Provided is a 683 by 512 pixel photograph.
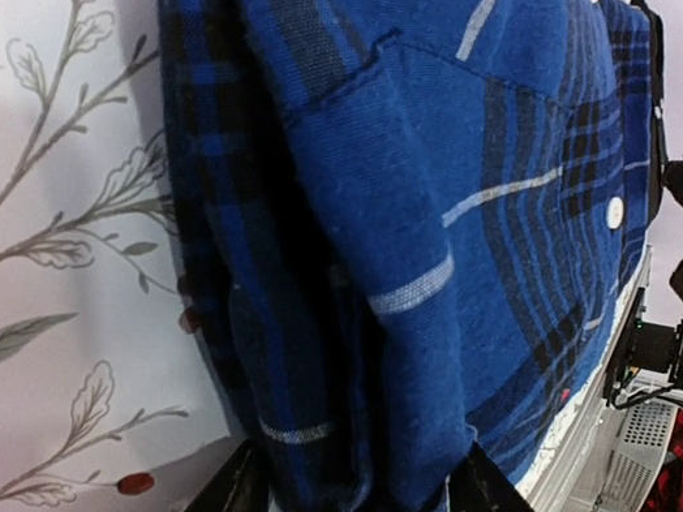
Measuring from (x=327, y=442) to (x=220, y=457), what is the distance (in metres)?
0.028

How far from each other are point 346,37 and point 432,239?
33 millimetres

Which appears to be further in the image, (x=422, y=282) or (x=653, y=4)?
(x=653, y=4)

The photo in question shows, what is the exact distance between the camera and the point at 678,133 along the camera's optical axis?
0.507 metres

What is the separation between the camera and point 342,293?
73 mm

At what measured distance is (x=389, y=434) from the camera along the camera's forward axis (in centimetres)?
7.7

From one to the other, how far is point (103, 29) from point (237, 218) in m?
0.041

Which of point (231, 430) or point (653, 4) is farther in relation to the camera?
point (653, 4)

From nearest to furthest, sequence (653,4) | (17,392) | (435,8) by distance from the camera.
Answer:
(17,392), (435,8), (653,4)

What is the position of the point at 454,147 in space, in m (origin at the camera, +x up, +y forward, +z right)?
(0.024, 0.093, 0.025)

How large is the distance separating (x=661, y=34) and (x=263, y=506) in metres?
0.528

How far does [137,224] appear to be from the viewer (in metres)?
0.072

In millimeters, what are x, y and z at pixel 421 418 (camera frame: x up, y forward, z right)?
(-29, 74, 14)

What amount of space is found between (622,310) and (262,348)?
513 millimetres

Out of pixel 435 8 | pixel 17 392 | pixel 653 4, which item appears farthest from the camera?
pixel 653 4

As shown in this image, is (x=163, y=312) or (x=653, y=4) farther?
(x=653, y=4)

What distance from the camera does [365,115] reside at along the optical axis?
60mm

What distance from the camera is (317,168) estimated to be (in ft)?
0.200

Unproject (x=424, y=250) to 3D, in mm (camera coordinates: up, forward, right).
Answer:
(1, 68, 13)

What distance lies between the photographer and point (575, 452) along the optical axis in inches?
15.12

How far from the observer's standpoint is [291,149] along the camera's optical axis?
61 millimetres

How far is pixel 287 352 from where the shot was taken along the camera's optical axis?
7.4 centimetres
